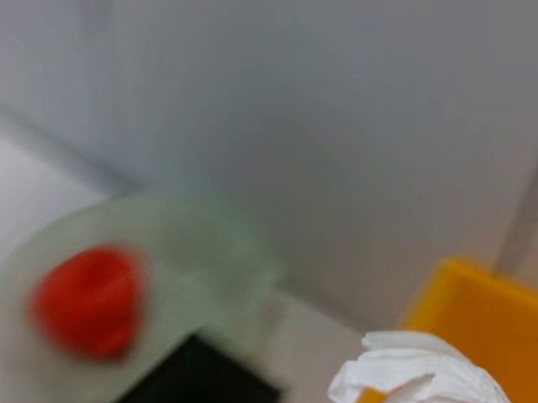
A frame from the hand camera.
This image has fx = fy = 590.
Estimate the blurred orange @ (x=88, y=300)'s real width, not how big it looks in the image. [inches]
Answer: ~3.1 inches.
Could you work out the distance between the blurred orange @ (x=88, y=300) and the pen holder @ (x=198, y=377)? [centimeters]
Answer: ~14.9 centimeters.
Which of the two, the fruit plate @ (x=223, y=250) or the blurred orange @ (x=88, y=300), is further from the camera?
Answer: The fruit plate.
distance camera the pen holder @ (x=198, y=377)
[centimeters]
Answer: ~32.5 centimeters.
